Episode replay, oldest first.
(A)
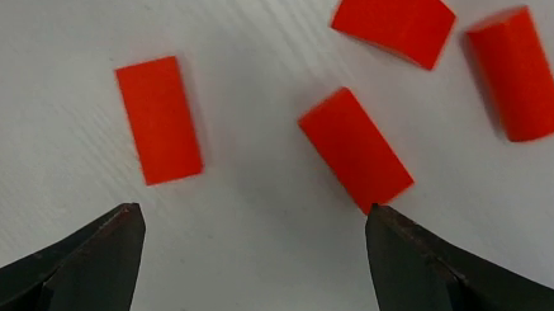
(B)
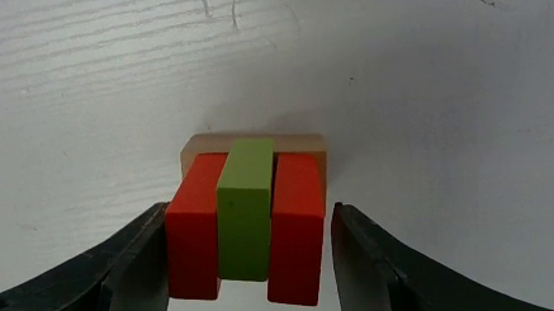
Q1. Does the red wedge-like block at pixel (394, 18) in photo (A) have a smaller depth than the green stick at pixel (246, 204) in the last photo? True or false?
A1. False.

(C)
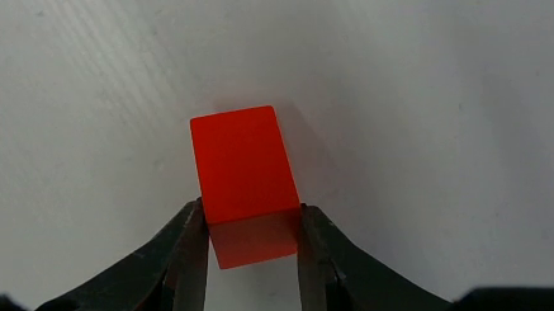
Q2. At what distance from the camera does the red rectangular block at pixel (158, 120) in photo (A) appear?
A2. ~20.4 cm.

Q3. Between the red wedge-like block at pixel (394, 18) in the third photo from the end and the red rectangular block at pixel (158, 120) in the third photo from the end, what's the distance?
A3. ~10.2 cm.

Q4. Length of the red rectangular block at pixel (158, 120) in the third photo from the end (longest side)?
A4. ~4.9 cm.

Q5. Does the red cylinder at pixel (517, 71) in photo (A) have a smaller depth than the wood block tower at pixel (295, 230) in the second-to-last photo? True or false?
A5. False.

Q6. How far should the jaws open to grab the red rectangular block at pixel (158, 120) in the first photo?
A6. ~2.5 cm.

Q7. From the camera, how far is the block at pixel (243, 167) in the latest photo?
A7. ~13.6 cm.

